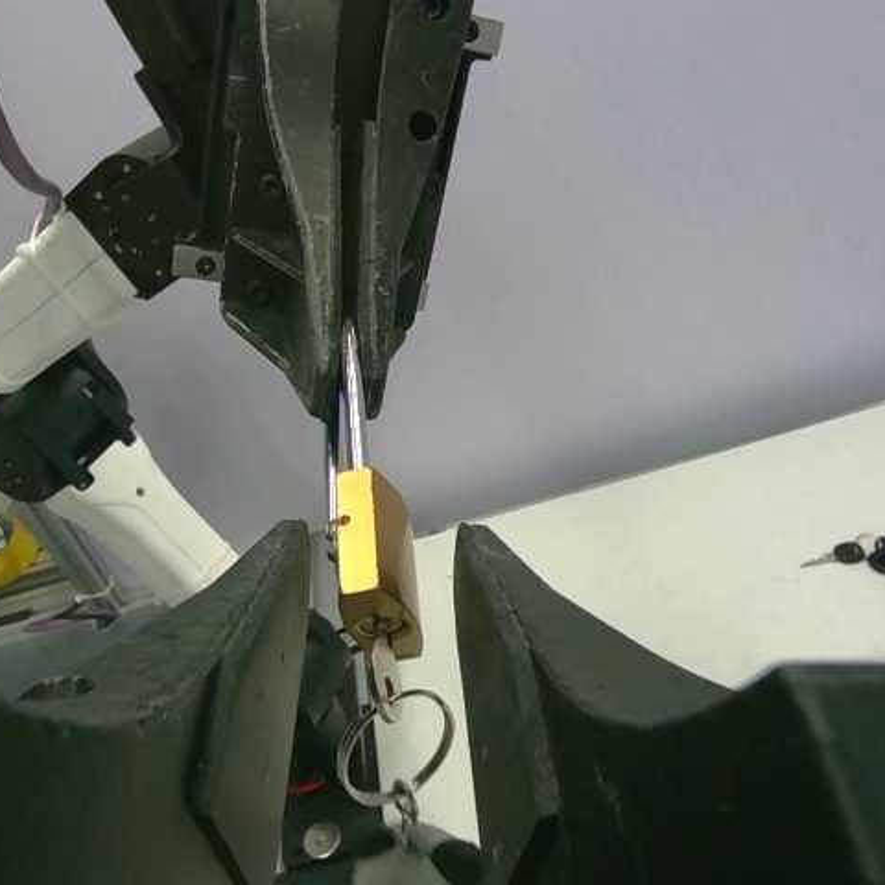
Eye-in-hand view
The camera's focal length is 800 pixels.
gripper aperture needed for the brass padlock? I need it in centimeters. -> 1.3 cm
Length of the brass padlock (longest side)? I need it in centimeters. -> 2.8 cm
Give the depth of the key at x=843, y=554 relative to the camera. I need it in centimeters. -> 70.3 cm
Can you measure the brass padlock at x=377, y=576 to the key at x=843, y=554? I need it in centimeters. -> 70.6 cm
